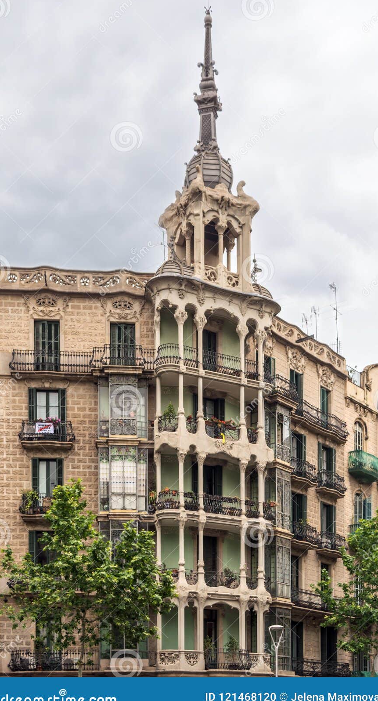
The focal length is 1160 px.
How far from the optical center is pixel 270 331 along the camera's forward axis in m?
57.9

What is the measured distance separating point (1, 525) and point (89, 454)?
5.11m

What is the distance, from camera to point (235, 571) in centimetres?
5391

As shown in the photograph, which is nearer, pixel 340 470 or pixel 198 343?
pixel 198 343

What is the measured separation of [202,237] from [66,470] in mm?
12907

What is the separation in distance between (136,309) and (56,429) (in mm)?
6955

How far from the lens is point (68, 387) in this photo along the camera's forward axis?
54.0 meters

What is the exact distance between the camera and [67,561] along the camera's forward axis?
145ft

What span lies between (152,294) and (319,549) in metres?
17.1

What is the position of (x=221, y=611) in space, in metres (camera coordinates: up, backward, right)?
(-11.98, -53.27, 1.49)

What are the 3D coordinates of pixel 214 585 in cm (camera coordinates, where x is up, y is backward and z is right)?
(-1065, -5267, 114)

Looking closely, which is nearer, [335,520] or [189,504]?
[189,504]

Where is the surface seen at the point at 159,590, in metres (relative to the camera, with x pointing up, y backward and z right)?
(-9.42, -45.55, -1.17)

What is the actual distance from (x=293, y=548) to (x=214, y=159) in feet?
67.2

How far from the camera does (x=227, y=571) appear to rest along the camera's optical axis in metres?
53.2

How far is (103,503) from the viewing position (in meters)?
52.2

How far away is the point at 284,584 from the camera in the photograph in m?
56.3

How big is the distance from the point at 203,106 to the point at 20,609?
27.9 metres

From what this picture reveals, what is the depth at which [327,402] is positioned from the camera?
66304mm

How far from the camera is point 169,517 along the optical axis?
168 ft

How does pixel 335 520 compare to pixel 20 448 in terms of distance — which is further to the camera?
pixel 335 520
